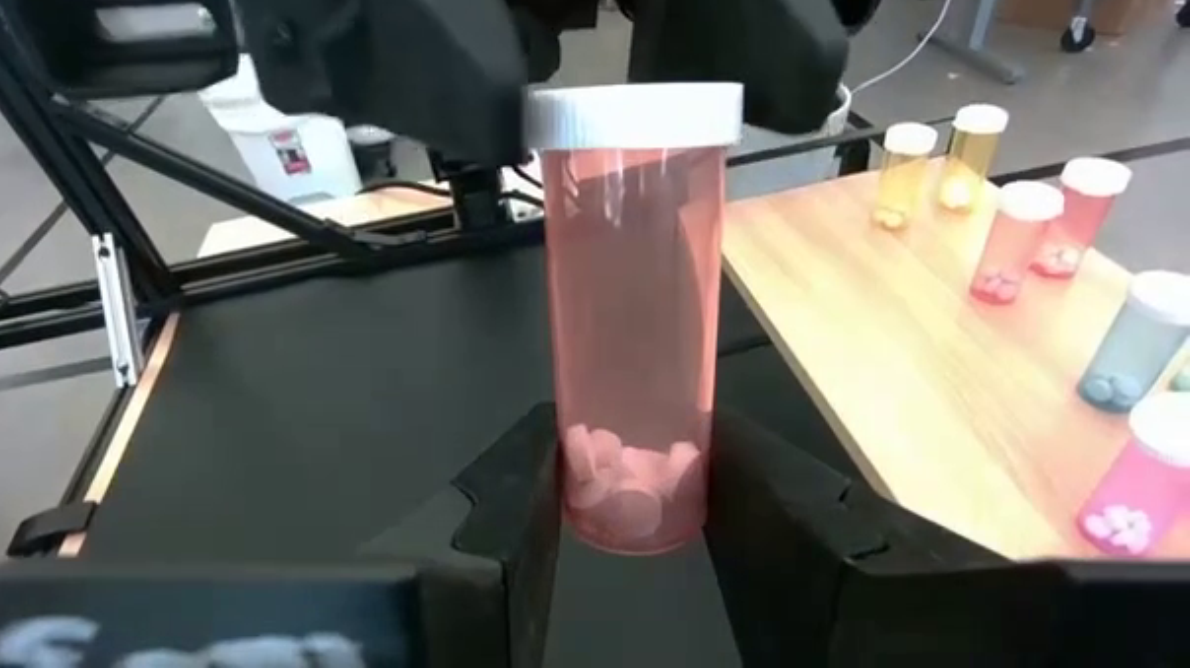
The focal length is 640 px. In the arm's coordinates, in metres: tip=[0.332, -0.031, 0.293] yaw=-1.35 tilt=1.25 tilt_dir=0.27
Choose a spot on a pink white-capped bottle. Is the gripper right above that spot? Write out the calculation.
Pink white-capped bottle: at (1096, 176)
Spot straight below the gripper: (624, 425)
Gap right in the picture ≈ 0.246 m
Gap up in the picture ≈ 0.221 m
Picture right, in the arm's axes = (cos(yaw), sin(yaw)) = (cos(-1.35), sin(-1.35)) = (0.219, -0.976)
Picture up, in the arm's axes = (-sin(yaw), cos(yaw)) = (0.976, 0.219)
Move = gap right × picture right + gap up × picture up = 0.246 × (0.219, -0.976) + 0.221 × (0.976, 0.219) = (0.270, -0.192) m
Target = tip + move = (0.332, -0.031) + (0.270, -0.192) = (0.602, -0.223) m
Length of the move = √(0.270² + (-0.192)²) = 0.331 m
Lined up (within 0.02 m)? 0.331 ≥ 0.02, so no
